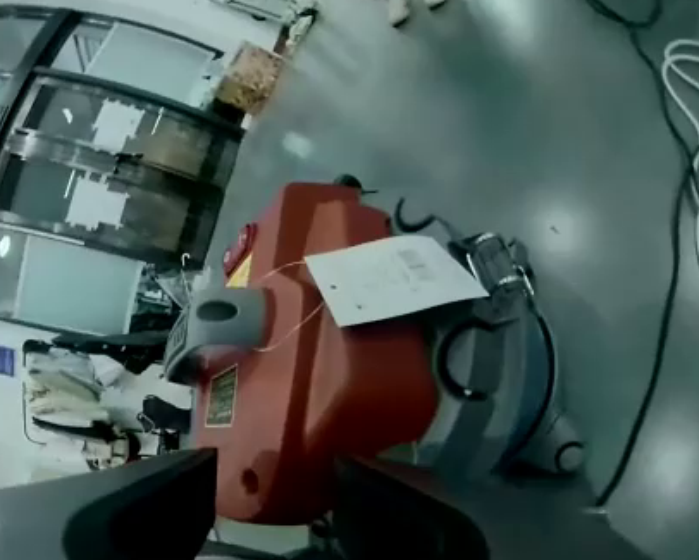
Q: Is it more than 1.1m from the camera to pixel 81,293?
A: Yes
